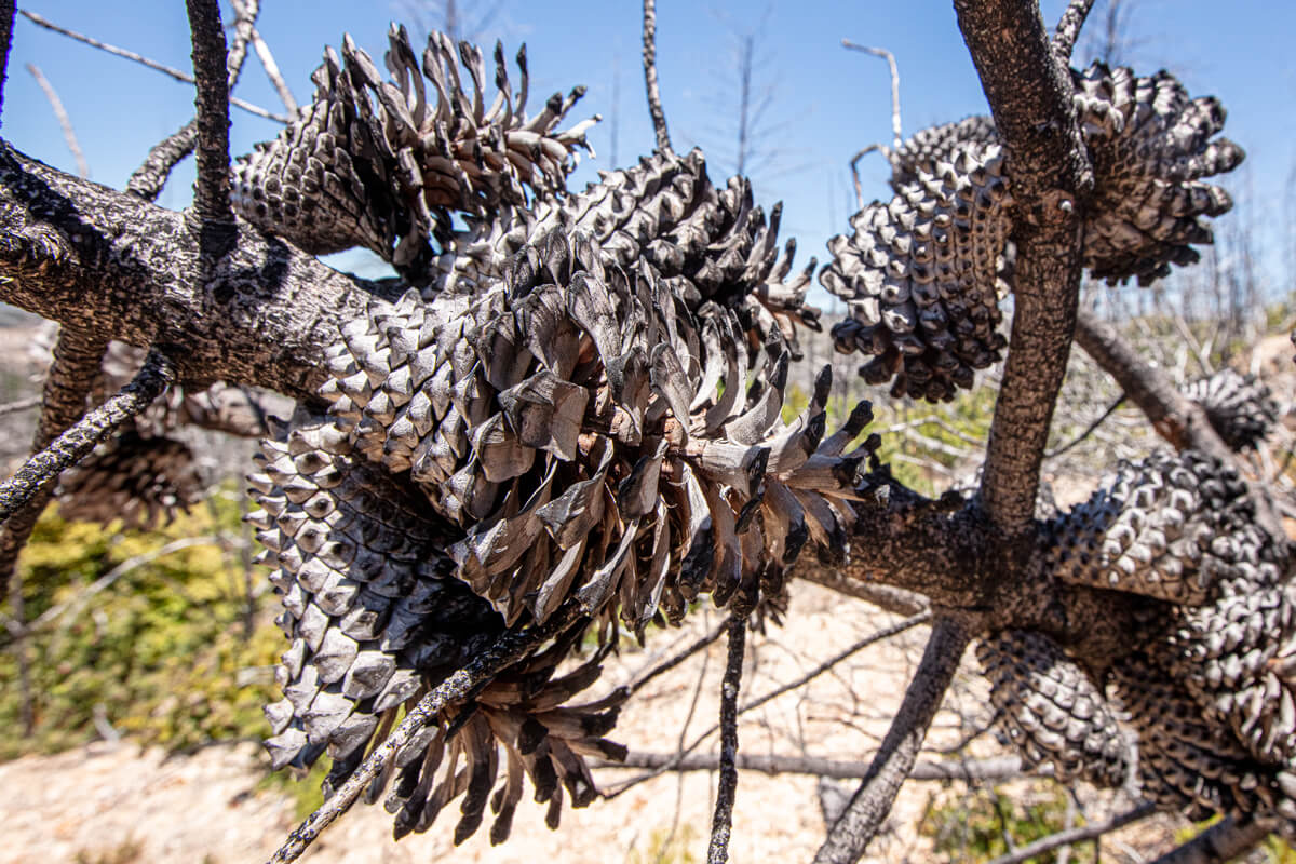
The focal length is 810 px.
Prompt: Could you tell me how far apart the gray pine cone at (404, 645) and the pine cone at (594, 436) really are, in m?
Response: 0.068 m.

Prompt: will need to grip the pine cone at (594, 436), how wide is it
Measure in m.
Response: 0.070 m.

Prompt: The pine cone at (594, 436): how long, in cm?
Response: 10.4 cm.

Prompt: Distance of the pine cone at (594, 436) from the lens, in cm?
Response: 15.9 cm.

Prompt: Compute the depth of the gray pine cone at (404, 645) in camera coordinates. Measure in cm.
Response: 18.1 cm.

